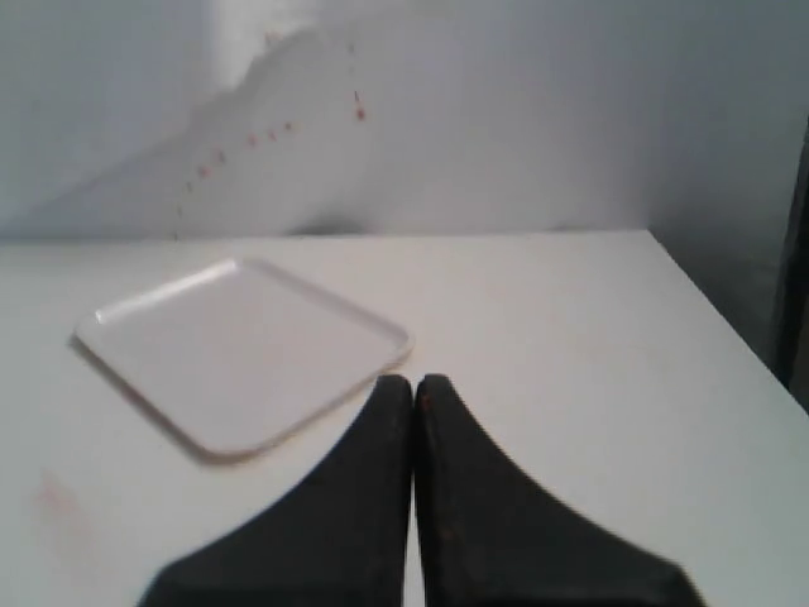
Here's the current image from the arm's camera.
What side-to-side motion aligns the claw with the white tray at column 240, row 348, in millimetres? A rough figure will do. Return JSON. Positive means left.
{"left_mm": 138}
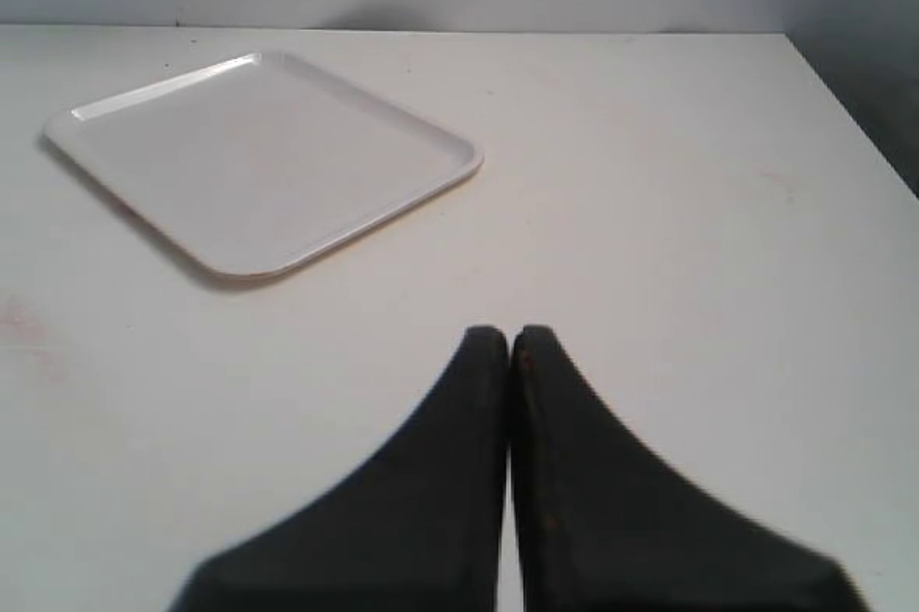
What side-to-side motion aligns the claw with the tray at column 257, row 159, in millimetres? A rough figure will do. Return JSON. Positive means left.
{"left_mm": 158}
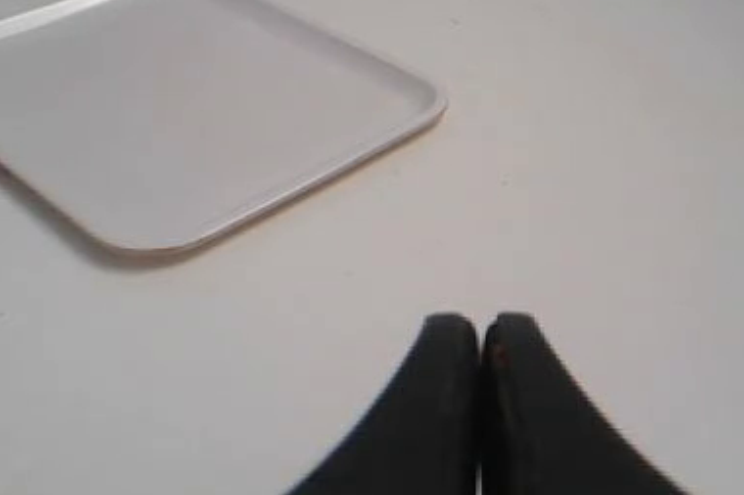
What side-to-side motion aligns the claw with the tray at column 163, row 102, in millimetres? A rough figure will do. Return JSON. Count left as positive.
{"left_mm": 159}
